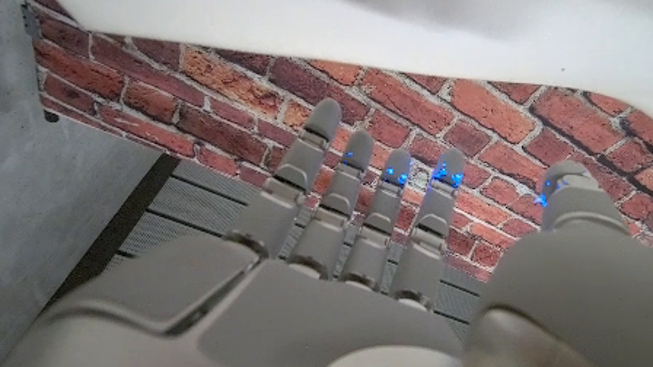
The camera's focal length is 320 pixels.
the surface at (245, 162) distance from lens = 771 millimeters
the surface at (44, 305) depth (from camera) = 1196 millimeters
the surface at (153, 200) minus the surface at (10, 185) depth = 673 millimeters
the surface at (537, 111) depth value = 536 millimeters
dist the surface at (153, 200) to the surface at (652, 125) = 1681 millimeters
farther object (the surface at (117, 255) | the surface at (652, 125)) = the surface at (117, 255)
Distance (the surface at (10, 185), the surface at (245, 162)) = 530 millimeters
